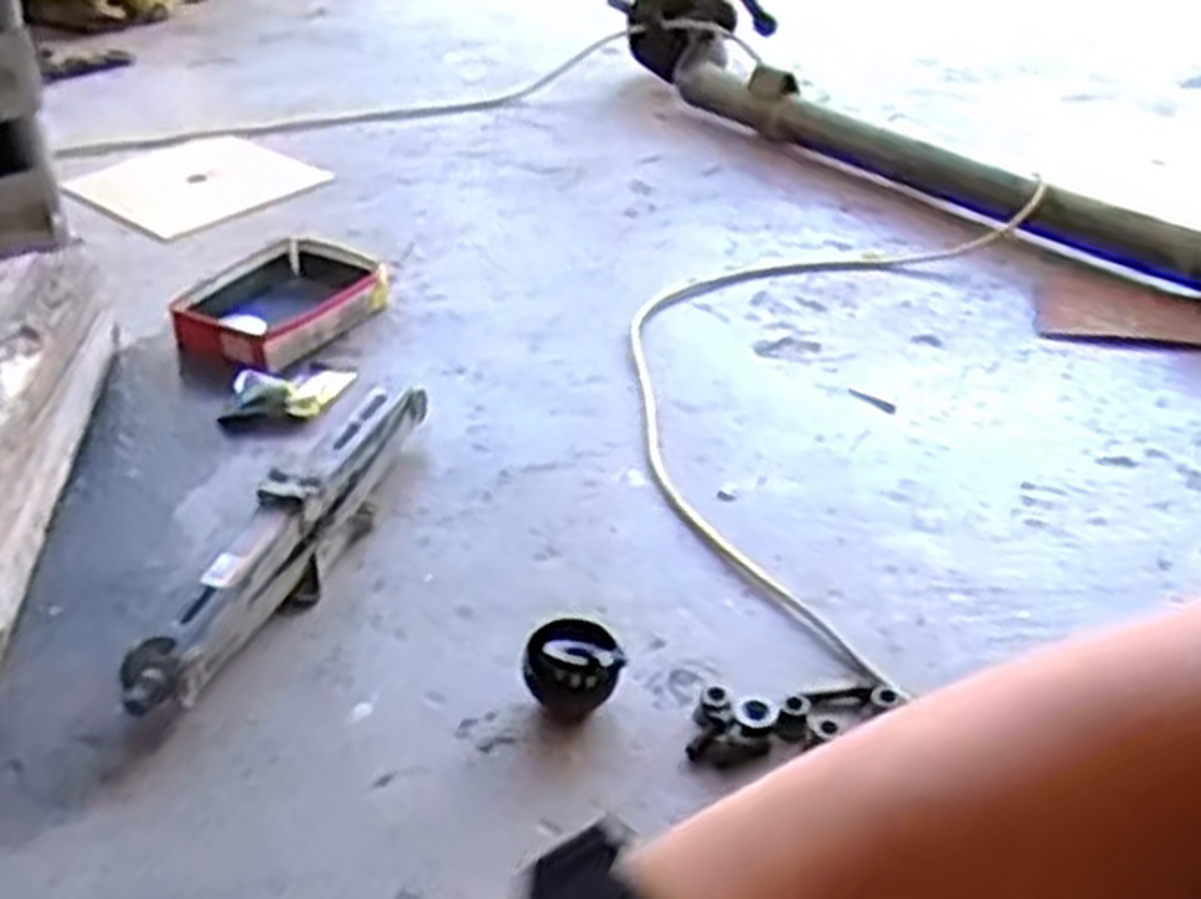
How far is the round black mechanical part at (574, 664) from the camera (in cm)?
91.7
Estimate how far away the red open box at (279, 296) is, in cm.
139.1
